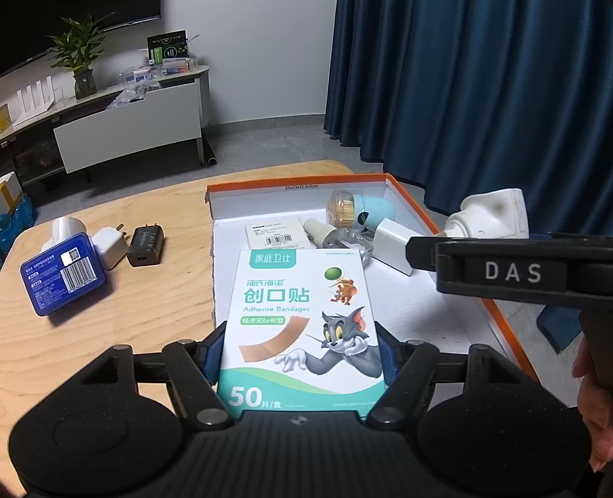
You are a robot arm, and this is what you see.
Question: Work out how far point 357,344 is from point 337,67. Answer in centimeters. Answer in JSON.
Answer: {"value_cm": 156.5}

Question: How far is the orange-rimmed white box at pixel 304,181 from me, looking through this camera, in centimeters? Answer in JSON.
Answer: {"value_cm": 34.1}

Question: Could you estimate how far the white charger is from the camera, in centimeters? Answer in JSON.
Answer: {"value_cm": 27.2}

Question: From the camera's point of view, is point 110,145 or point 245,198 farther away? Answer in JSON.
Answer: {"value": "point 110,145"}

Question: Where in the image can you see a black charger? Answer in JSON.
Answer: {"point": [145, 245]}

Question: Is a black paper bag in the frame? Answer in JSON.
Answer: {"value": false}

